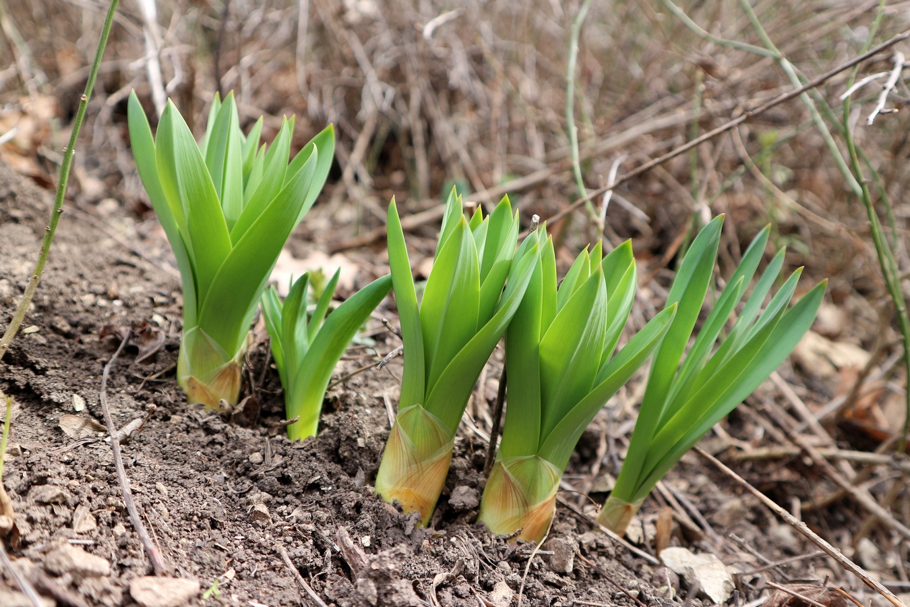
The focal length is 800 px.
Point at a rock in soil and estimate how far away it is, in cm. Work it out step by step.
Location: (75, 562)
Endpoints: (44, 556), (110, 569)
Apparent span = √((110 - 44)² + (569 - 556)²) = 67 px
True span ≈ 3.2 cm
Depth = focal length · true span / apparent span = 800 · 3.2 / 67 = 38.2 cm
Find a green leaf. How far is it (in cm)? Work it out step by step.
Location: (671, 347)
Endpoints: (621, 494), (714, 218)
Apparent span = √((714 - 621)² + (494 - 218)²) = 291 px
True span ≈ 18.0 cm
Depth = focal length · true span / apparent span = 800 · 18.0 / 291 = 49.5 cm
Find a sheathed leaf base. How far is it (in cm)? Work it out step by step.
Location: (415, 461)
Endpoints: (408, 511), (422, 407)
Apparent span = √((422 - 408)² + (511 - 407)²) = 105 px
True span ≈ 6.5 cm
Depth = focal length · true span / apparent span = 800 · 6.5 / 105 = 49.5 cm
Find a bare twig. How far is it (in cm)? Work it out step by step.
Location: (122, 471)
Endpoints: (107, 361), (156, 574)
Apparent span = √((156 - 107)² + (574 - 361)²) = 219 px
True span ≈ 11.5 cm
Depth = focal length · true span / apparent span = 800 · 11.5 / 219 = 42.0 cm
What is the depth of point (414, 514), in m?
0.49
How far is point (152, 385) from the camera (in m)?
0.55
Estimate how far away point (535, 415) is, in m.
0.47
